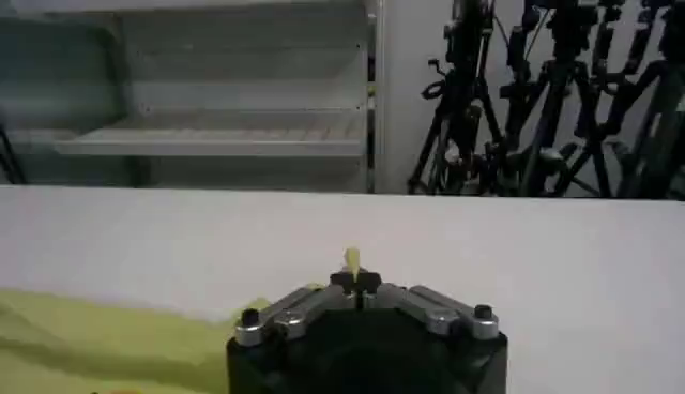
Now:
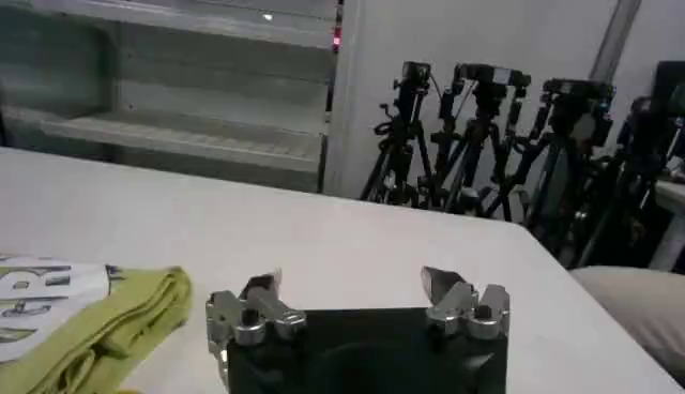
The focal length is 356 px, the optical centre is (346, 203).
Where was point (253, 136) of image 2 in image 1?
[283, 123]
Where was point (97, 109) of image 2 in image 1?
[113, 118]
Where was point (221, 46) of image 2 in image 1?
[232, 24]
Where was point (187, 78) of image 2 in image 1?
[202, 68]
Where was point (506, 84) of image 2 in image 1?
[596, 5]
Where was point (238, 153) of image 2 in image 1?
[269, 146]
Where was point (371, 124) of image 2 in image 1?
[419, 88]
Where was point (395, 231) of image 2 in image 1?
[515, 243]
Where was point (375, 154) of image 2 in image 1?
[427, 122]
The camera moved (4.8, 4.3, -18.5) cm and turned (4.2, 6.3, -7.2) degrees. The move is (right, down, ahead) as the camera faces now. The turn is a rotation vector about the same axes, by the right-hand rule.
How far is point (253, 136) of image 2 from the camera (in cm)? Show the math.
In image 1: (283, 123)
Lens distortion: small
Corrected for the turn = (283, 123) rotated by (-4.2, -6.3, 7.2) degrees = (252, 139)
Parallax in y = 139 - 136 = 3 px, too small to triangulate
Depth by eye ≈ 130.0 cm
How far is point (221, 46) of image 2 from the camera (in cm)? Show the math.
In image 1: (232, 24)
Lens distortion: small
Corrected for the turn = (232, 24) rotated by (-4.2, -6.3, 7.2) degrees = (214, 34)
Parallax in y = 34 - 46 = -12 px
Pixels from centre = 34 - 203 = -169 px
Depth = (focal length · move down - pixels from centre · move ahead) / parallax = (356 · 4.3 - (-169) · (-18.5)) / (-12) = (1530.8 - 3126.5) / (-12) = -1595.7 / (-12) = 133.0 cm
